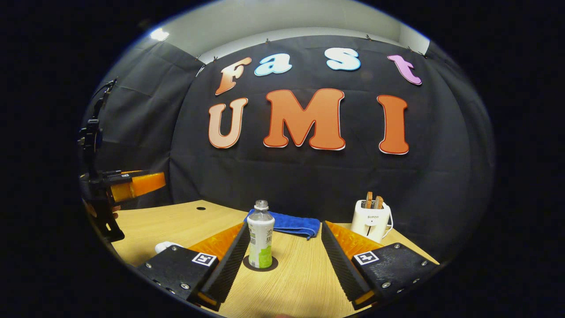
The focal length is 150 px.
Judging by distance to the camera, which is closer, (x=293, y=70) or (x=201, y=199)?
(x=293, y=70)

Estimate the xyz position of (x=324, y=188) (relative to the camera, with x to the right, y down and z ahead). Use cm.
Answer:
(17.4, 12.6, 57.8)

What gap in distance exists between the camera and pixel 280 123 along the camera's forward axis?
2.055ft

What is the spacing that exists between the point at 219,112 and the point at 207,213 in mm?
650

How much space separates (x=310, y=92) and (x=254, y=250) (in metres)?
0.703

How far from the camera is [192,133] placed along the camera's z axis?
0.815 metres

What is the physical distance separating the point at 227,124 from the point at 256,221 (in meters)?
0.655

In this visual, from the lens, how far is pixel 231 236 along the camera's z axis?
0.106 meters

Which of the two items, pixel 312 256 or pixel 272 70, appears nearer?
pixel 312 256

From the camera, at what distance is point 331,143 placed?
551mm

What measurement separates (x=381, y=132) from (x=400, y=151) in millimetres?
124

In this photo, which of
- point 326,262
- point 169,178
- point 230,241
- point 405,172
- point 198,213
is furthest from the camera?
point 169,178

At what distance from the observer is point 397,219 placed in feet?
1.448

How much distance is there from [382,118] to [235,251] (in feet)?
2.162

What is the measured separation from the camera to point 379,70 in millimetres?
450

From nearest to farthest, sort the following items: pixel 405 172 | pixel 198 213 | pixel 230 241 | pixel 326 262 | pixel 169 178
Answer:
pixel 230 241 < pixel 326 262 < pixel 405 172 < pixel 198 213 < pixel 169 178

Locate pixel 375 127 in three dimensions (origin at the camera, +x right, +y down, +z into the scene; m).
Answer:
(0.380, -0.161, 0.481)

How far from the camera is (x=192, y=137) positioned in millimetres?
811

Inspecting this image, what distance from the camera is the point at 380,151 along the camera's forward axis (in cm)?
47.9

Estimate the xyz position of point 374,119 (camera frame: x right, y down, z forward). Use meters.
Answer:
(0.378, -0.205, 0.482)

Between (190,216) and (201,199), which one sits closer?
(190,216)

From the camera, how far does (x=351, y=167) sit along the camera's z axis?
20.86 inches

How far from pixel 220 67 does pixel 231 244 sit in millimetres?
1293
